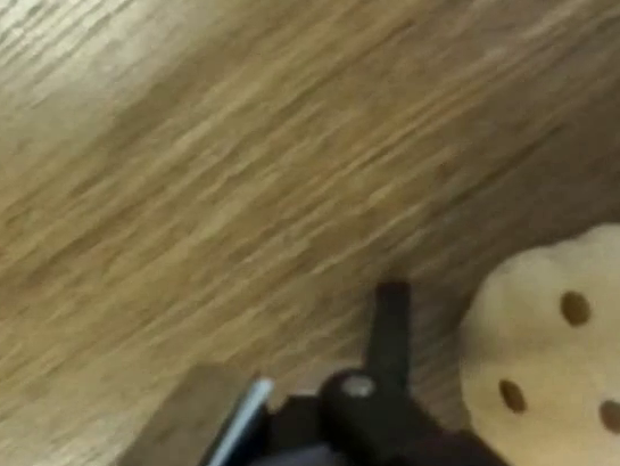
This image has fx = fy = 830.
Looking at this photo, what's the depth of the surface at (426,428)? Approximately 107 mm.
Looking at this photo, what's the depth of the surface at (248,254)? Approximately 166 mm.
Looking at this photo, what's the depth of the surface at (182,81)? Approximately 158 mm.
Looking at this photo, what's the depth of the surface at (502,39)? Approximately 146 mm.
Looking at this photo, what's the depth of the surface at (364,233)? Approximately 160 mm.
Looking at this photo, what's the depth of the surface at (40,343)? Approximately 178 mm.
